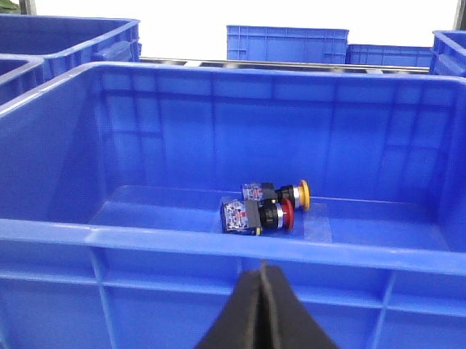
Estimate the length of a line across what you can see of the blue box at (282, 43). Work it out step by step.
Real span ≈ 41.2 cm
Endpoints: (228, 42), (346, 46)
Span in pixels = √((346 - 228)² + (46 - 42)²) = 118 px
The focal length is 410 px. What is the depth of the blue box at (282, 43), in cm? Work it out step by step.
Distance = focal length × real span / span in pixels = 410 × 41.2 / 118 = 143.2 cm
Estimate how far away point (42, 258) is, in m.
0.199
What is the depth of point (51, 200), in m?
0.387
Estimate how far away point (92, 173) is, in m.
0.468
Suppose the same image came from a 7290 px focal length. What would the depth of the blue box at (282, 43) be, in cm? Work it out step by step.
Distance = focal length × real span / span in pixels = 7290 × 41.2 / 118 = 2545.3 cm
